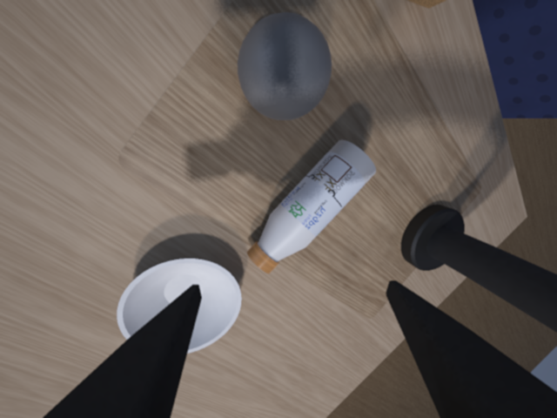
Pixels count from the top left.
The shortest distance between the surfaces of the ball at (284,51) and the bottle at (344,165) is 1.8 inches.
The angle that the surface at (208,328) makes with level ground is 46°.
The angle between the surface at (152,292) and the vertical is 49°.
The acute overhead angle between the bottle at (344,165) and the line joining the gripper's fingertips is 43°.
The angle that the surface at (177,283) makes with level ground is 0°.
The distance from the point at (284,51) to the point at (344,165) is 4.0 inches.
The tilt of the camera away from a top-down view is 28°.
